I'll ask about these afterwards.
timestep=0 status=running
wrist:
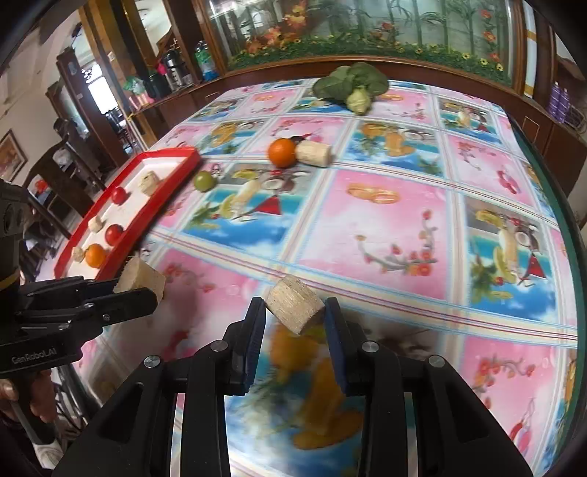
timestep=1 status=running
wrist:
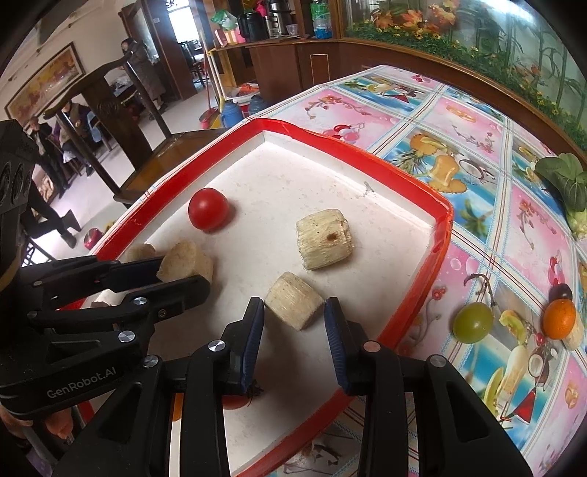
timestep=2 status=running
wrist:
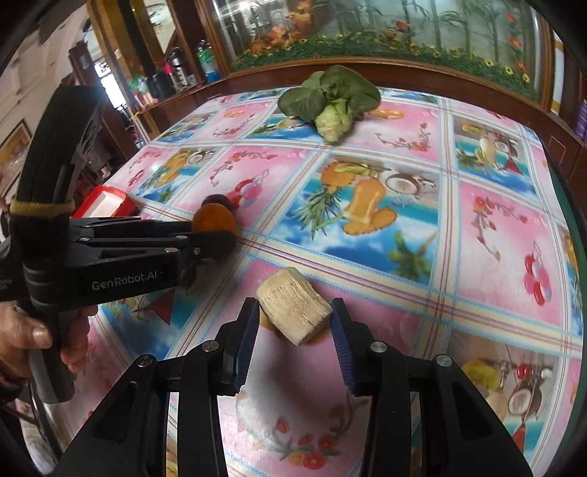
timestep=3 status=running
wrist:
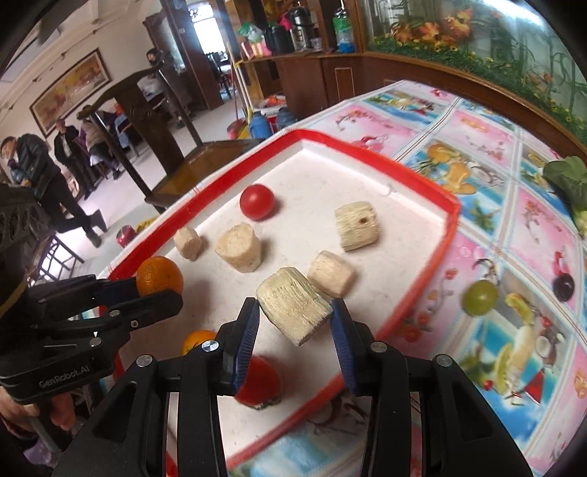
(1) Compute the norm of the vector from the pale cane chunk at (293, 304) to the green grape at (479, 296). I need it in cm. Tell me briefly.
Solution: Estimated: 12.3 centimeters.
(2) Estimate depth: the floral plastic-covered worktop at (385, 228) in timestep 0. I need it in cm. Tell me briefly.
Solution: The depth is 18.1 centimeters.
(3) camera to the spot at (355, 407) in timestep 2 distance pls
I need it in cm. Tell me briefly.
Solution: Looks like 9.4 centimeters.
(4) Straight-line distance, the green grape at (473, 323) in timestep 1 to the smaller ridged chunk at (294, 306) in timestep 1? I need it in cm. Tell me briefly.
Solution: About 10.4 centimeters, straight-line.
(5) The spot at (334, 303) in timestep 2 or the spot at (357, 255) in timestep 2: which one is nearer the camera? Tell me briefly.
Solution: Going with the spot at (334, 303) in timestep 2.
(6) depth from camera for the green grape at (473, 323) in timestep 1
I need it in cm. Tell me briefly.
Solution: Estimated at 9.1 centimeters.
